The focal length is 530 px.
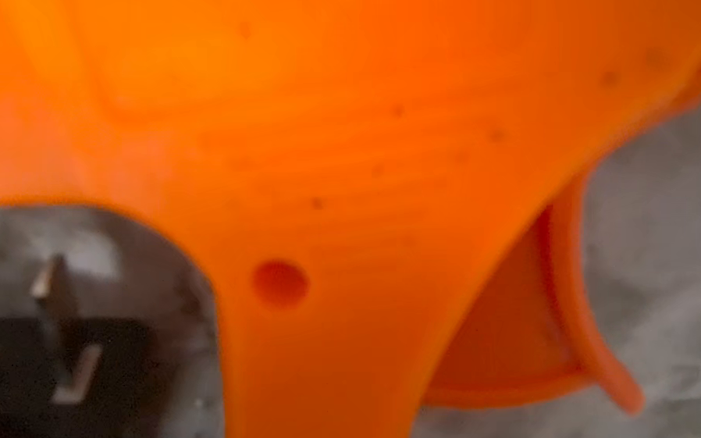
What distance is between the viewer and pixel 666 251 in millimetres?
70

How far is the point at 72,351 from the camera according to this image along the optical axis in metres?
0.06

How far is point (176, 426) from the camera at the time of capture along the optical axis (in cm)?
8.5

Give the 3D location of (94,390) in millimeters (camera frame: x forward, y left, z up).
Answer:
(61, 29, -18)

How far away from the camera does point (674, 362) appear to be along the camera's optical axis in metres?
0.08

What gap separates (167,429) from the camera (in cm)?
8.6

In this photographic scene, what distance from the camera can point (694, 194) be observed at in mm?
66

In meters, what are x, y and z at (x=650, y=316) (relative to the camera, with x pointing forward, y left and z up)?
(0.075, -0.043, -0.013)

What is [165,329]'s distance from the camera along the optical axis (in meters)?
0.08

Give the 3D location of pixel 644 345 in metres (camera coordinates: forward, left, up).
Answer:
(0.078, -0.044, -0.018)

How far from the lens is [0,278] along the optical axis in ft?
0.24

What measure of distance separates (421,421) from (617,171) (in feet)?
0.15

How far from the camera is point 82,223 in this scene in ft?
0.22
